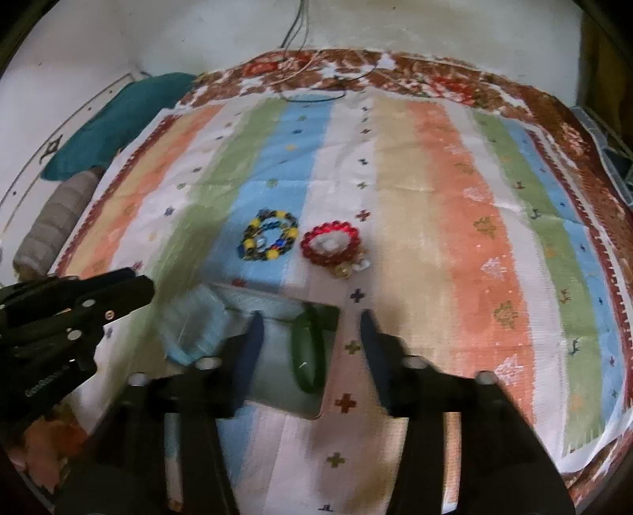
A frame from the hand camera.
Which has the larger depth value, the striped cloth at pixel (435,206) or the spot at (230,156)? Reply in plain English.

That would be the spot at (230,156).

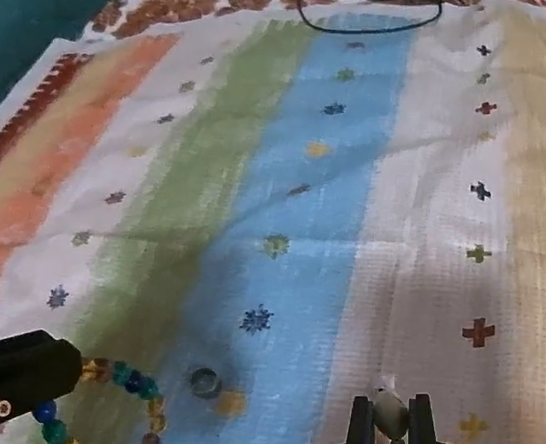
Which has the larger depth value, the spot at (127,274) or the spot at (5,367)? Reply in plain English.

That would be the spot at (127,274).

